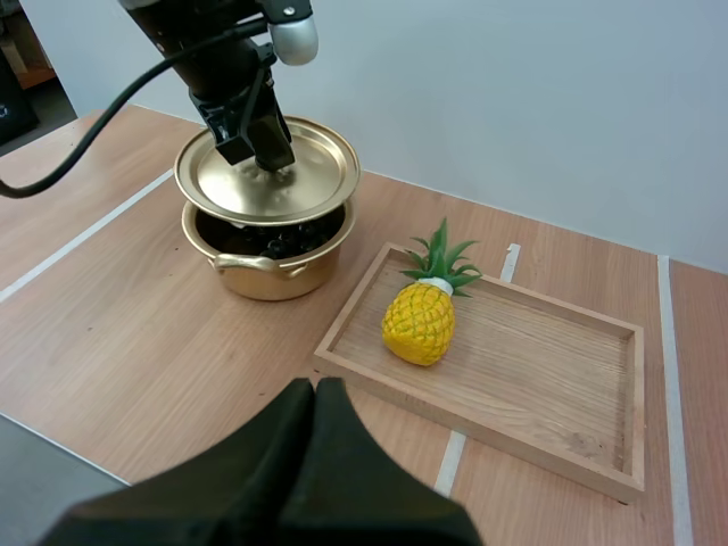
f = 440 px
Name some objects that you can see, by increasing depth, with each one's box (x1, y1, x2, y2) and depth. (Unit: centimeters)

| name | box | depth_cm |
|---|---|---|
| yellow toy pineapple | [382, 218, 481, 366] | 34.7 |
| wooden tray | [315, 245, 644, 503] | 37.5 |
| gold metal pot | [182, 198, 355, 300] | 39.5 |

